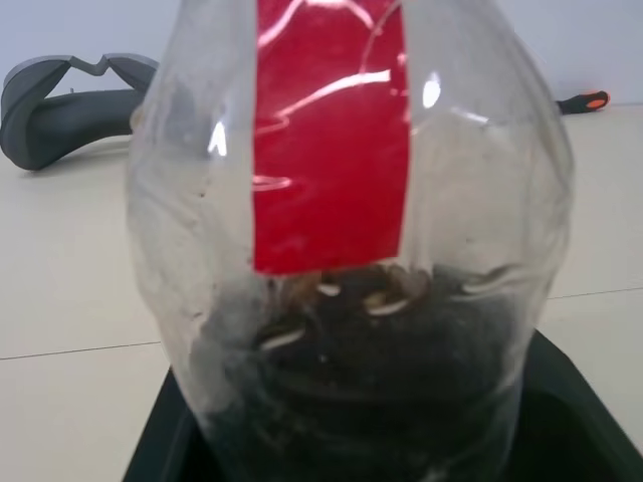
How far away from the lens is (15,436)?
0.134m

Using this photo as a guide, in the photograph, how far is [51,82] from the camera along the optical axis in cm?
33.3

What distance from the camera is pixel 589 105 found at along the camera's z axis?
0.494 meters

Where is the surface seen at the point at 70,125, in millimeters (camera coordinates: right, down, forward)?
(-235, -112, 369)

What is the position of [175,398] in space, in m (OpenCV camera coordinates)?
(-0.024, 0.026, 0.065)

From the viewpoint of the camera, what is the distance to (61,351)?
0.554 ft

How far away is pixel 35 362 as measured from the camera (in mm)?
164

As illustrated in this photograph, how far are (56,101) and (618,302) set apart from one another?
448 mm

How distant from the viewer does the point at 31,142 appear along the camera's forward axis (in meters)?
0.342

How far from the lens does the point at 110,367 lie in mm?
161

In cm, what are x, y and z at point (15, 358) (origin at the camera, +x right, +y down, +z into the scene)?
(-12.9, 4.9, 16.6)

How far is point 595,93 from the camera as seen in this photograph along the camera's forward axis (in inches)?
19.42

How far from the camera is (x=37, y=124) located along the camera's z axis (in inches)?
13.52
